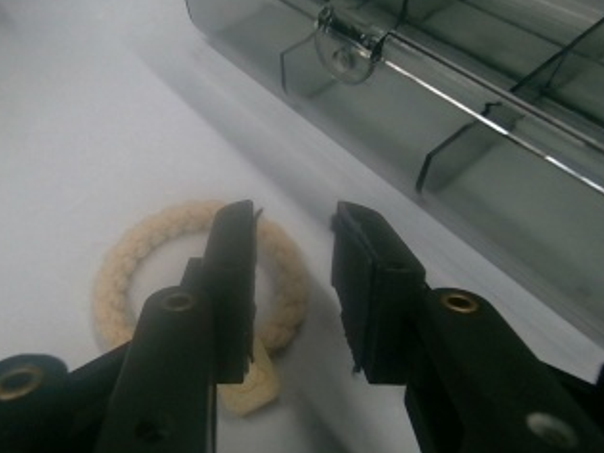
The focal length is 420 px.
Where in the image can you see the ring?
[135, 254]

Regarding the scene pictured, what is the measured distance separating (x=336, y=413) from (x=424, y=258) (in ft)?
0.162

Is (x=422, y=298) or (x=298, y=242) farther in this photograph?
(x=298, y=242)

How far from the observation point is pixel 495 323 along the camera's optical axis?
67mm

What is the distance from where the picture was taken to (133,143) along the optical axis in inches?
5.77

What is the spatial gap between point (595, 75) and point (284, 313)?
146mm

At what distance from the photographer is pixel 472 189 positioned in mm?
132

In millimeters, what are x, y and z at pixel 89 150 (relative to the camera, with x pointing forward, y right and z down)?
(145, -78, -28)

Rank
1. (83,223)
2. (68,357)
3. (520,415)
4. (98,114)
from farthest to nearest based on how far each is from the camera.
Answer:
1. (98,114)
2. (83,223)
3. (68,357)
4. (520,415)

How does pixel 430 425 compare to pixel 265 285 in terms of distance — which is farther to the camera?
pixel 265 285

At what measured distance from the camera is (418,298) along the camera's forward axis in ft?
0.241

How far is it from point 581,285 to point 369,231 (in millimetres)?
69

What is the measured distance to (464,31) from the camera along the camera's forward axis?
0.176 metres

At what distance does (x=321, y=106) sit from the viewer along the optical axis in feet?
0.469

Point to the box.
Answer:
[478,118]

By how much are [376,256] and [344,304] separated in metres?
0.017

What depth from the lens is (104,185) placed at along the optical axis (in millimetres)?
136

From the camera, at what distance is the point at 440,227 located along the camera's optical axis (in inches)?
5.00

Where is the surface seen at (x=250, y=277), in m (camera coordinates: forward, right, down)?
(0.074, -0.009, 0.009)
